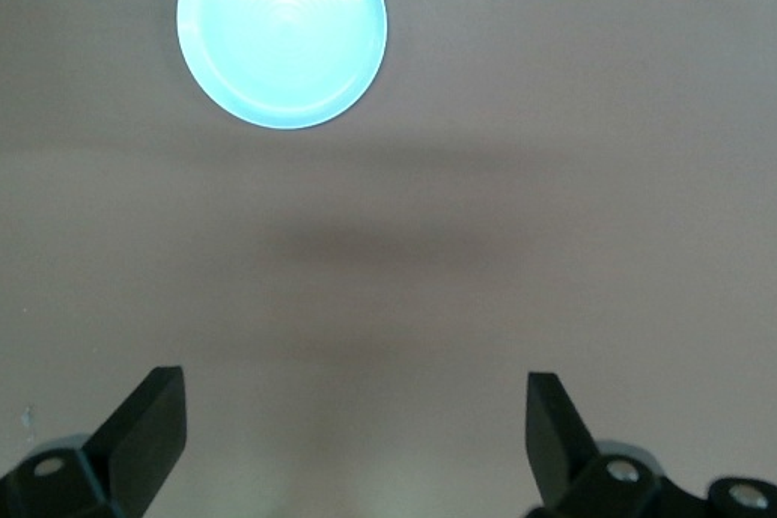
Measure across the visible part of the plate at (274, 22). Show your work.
Actual span ≈ 18.6 cm
Edge pixels: (178, 22), (386, 22)
Apparent span = 386 − 178 = 208 px
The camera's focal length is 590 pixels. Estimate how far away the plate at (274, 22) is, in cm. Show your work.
Depth = focal length × actual span / apparent span = 590 × 18.6 / 208 = 52.8 cm
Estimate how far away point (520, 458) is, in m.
0.664
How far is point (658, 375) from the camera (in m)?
0.652
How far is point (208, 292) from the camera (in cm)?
59.2
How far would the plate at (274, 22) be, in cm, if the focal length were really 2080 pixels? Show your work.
Depth = focal length × actual span / apparent span = 2080 × 18.6 / 208 = 186.0 cm
